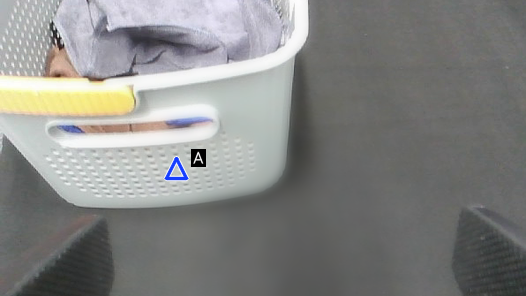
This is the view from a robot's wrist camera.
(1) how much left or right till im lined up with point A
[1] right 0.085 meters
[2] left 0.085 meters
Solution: 2
